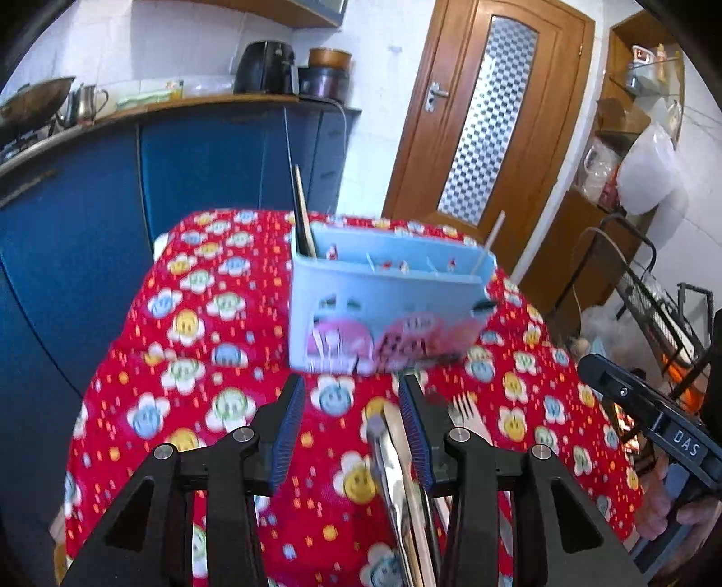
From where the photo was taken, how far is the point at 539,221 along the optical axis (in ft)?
4.12

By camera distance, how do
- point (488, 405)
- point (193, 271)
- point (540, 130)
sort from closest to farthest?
point (488, 405), point (193, 271), point (540, 130)

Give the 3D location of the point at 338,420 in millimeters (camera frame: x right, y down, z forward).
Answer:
(-13, 89, 210)

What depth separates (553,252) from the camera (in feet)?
3.58

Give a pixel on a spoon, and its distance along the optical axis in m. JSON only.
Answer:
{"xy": [397, 474], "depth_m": 0.175}

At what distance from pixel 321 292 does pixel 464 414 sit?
167 millimetres

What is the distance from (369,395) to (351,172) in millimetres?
1560

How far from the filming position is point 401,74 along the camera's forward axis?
1070mm

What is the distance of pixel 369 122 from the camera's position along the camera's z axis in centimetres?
129.8

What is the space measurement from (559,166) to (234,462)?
1.68 m

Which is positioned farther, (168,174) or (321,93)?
(321,93)

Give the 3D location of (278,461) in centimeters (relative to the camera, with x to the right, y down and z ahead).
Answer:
(-2.2, 4.5, 7.2)

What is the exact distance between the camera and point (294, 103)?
0.80 metres

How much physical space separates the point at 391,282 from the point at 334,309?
0.05 metres

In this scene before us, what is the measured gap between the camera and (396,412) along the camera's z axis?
214 mm

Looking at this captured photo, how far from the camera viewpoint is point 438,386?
0.25 metres

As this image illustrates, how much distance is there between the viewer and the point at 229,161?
27.05 inches

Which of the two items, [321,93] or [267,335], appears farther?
[321,93]
